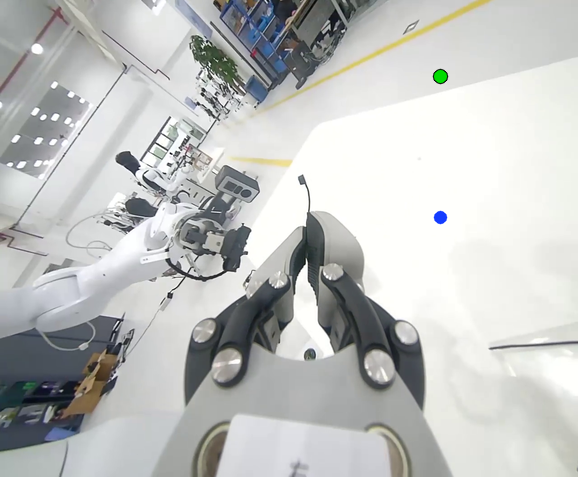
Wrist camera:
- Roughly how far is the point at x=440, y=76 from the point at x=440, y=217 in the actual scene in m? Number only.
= 1.67
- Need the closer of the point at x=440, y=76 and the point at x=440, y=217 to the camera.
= point at x=440, y=217
